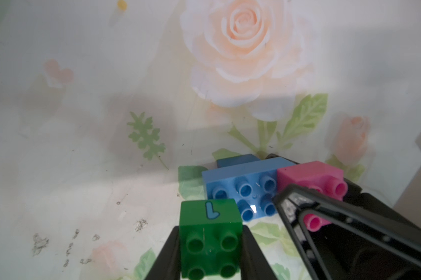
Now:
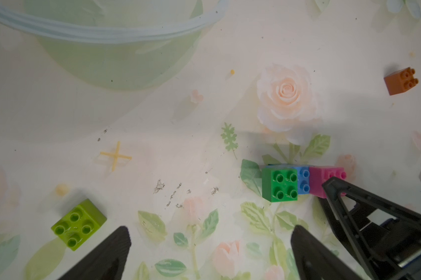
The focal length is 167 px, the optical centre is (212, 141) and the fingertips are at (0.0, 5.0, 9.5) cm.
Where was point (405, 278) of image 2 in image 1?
out of view
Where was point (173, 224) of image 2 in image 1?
out of view
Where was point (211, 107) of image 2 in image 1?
[98, 89]
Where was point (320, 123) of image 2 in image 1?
[310, 75]
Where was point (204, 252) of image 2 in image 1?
out of view
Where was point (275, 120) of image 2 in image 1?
[227, 87]
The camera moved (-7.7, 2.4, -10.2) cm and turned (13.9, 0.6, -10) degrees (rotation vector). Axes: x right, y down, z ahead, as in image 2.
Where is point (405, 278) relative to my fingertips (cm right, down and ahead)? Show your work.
In image 1: out of view, so can't triangulate
Estimated depth ≈ 14.1 cm
Right of the camera ≈ 16.3 cm
Down from the camera ≈ 10.8 cm
From the fingertips = (right, down, depth) - fingertips = (16.3, 10.8, 14.1) - (0.0, 5.0, 9.5) = (16.3, 5.8, 4.6) cm
Between the fingers? no
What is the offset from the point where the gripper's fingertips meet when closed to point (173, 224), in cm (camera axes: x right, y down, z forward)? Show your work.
In image 1: out of view, so can't triangulate
Estimated depth ≈ 20.8 cm
Right of the camera ≈ -4.8 cm
Down from the camera ≈ 9.7 cm
From the fingertips = (right, down, depth) - fingertips = (-4.8, 9.7, 20.8) - (0.0, 5.0, 9.5) = (-4.8, 4.7, 11.3) cm
Between the fingers? no
